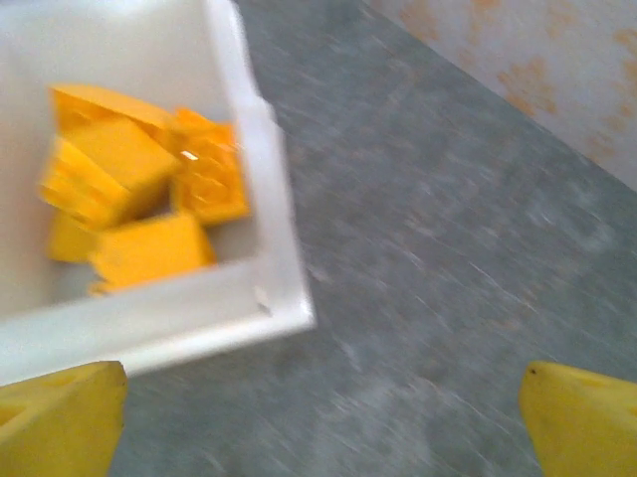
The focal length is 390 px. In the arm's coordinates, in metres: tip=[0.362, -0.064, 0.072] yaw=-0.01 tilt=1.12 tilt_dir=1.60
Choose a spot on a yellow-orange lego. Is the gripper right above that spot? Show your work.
Yellow-orange lego: pixel (153, 248)
Going straight down, the gripper lands at: (336, 432)
Gap right in the picture ≈ -0.068 m
Gap up in the picture ≈ 0.058 m
Picture right, in the arm's axes = (cos(yaw), sin(yaw)) = (cos(-0.01), sin(-0.01)) = (1.000, -0.010)
Picture up, in the arm's axes = (-sin(yaw), cos(yaw)) = (0.010, 1.000)
Move = gap right × picture right + gap up × picture up = -0.068 × (1.000, -0.010) + 0.058 × (0.010, 1.000) = (-0.067, 0.059) m
Goal = tip + move = (0.362, -0.064) + (-0.067, 0.059) = (0.295, -0.005) m
Length of the move = √((-0.067)² + 0.059²) = 0.089 m
Lined up (within 0.02 m)? 0.089 ≥ 0.02, so no
